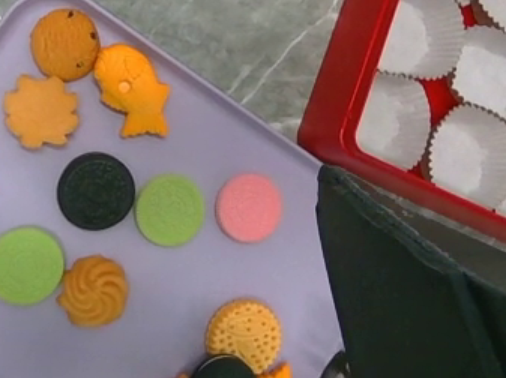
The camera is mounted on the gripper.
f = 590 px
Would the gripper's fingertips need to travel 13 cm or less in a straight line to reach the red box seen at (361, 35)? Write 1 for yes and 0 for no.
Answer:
0
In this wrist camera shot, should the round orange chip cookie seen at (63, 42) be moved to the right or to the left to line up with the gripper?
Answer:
right
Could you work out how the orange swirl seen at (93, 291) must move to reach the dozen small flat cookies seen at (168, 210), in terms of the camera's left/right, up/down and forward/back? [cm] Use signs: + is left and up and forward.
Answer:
-4.4, 4.4, 2.0
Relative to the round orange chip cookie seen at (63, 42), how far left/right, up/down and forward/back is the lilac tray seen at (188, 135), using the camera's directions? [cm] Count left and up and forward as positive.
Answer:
-7.5, -5.6, 2.6
